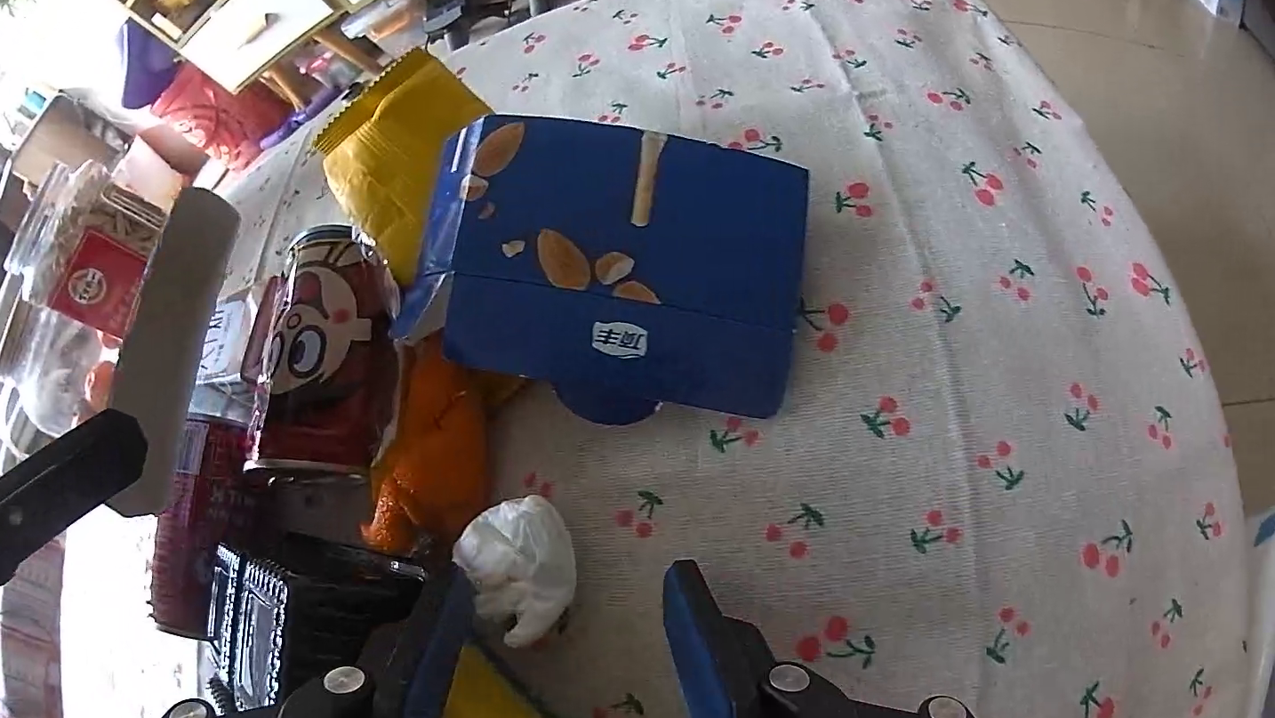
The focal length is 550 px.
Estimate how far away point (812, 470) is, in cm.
12.0
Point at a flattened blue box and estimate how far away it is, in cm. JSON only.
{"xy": [627, 265], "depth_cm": 12.5}
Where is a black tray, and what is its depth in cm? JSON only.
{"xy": [262, 621], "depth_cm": 10.7}
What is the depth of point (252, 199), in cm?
29.1
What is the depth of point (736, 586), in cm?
12.0
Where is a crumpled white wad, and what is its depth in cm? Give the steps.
Location: (520, 568)
Endpoints: (493, 505), (548, 632)
Span in pixels = sqrt((548 - 493)^2 + (632 - 505)^2) = 138 px
Physical span ≈ 3.5 cm
Depth = focal length * physical span / span in pixels = 550 * 3.5 / 138 = 13.9 cm
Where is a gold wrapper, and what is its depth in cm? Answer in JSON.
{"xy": [396, 158], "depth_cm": 14.6}
